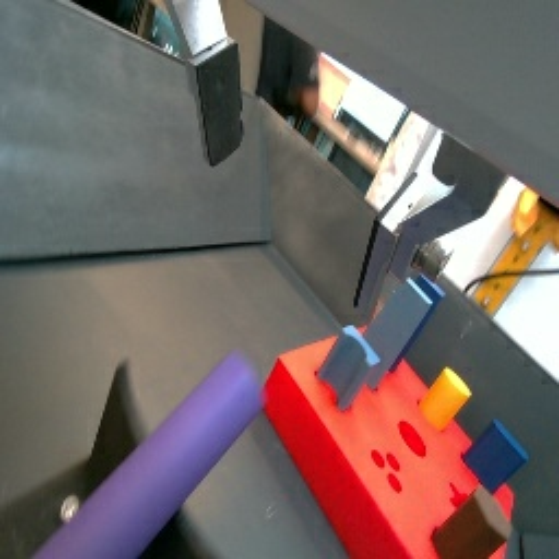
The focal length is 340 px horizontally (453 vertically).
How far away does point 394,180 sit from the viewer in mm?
584

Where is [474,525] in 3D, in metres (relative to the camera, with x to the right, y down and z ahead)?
(0.155, 0.142, 0.260)

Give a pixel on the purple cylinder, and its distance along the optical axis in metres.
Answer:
(164, 470), 0.165 metres

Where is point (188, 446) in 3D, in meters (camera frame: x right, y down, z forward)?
(-0.043, 0.063, 0.171)

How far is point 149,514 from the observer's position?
0.525ft

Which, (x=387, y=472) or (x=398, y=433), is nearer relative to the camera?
(x=387, y=472)

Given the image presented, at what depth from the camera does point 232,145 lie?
0.167 m

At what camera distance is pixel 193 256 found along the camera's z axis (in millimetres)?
474

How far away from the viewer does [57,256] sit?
33.8 cm

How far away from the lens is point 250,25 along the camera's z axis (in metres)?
1.815

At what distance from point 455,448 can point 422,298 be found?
15.9 cm

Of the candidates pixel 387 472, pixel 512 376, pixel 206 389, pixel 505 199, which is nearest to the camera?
pixel 206 389

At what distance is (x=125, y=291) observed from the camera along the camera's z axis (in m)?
0.362

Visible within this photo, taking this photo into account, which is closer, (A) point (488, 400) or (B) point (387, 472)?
(B) point (387, 472)

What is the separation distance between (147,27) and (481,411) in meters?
2.912

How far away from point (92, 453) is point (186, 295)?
0.196 metres

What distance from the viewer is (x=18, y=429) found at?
227 millimetres

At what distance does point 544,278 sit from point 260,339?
42.0 cm
